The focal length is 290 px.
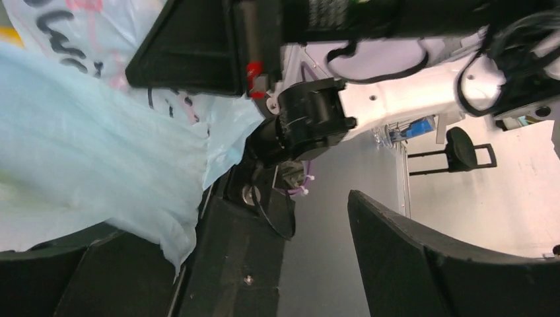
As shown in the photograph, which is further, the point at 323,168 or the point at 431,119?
the point at 431,119

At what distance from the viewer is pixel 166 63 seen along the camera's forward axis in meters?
0.171

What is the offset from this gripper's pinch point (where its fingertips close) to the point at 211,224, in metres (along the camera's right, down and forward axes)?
(-0.073, 0.056, 0.186)

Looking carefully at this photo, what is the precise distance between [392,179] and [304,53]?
0.404 metres

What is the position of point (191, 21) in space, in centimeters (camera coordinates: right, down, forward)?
(-4.8, -7.7, 15.5)

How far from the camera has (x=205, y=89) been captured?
175 millimetres

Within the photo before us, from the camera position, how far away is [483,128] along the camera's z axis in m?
2.098

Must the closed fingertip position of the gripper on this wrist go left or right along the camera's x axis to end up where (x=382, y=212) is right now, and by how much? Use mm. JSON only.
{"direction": "right", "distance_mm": 44}

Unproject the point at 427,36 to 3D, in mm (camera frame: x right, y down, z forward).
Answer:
(80, -68, 152)

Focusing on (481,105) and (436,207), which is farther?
(436,207)

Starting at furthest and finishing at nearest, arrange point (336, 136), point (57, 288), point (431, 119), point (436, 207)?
point (436, 207) > point (431, 119) > point (336, 136) > point (57, 288)

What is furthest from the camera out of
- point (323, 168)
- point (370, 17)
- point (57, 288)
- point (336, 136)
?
point (323, 168)

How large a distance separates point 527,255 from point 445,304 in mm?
2403

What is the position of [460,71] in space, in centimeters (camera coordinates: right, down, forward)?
(21.5, -10.7, 33.3)

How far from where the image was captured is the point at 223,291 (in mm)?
321

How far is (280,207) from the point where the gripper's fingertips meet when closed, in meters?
0.277

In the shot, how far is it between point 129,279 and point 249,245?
0.285 m

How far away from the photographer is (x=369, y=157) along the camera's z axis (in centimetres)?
69.8

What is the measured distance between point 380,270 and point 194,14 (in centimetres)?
15.3

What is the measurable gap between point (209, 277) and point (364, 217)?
24.8cm

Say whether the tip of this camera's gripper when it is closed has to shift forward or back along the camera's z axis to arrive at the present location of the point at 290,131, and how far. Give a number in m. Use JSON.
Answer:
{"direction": "forward", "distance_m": 0.180}

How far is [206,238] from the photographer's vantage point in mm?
325

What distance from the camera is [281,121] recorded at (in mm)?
344

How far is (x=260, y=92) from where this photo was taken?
16.0 centimetres

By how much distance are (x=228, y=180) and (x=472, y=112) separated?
31.1 cm

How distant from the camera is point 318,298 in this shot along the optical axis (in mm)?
430

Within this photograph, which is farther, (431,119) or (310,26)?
(431,119)
